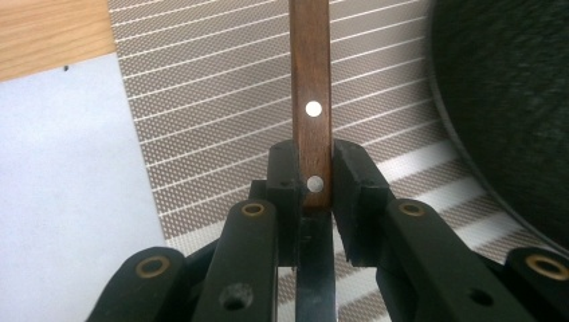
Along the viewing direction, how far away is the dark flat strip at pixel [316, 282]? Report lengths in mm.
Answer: 91 millimeters
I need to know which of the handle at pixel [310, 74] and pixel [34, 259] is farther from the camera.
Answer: Pixel [34, 259]
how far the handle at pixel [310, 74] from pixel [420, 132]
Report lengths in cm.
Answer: 9 centimeters
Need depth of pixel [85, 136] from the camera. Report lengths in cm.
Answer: 15 centimeters
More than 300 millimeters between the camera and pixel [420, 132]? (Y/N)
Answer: N
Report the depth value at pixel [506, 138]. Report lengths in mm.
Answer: 149 millimeters
